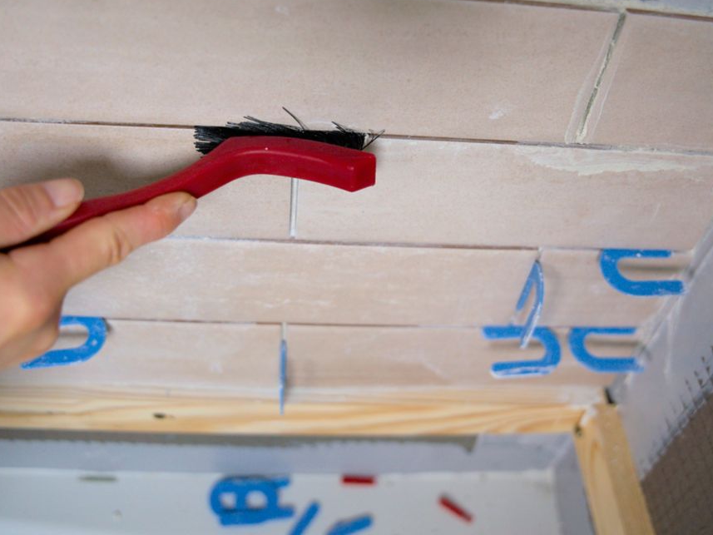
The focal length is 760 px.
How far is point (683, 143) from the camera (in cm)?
38.1
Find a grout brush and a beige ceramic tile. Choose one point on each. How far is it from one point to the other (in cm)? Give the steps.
Grout brush: at (250, 159), depth ≈ 33.3 cm
Beige ceramic tile: at (278, 56), depth ≈ 33.1 cm
Difference in the image plane ≈ 4.6 cm
Depth difference = 33.3 − 33.1 = 0.2 cm
Straight-line distance = √(difference in the image plane² + depth difference²) = √(4.6² + 0.2²) = 4.6 cm
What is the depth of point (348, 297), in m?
0.45
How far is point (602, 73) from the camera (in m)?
0.35
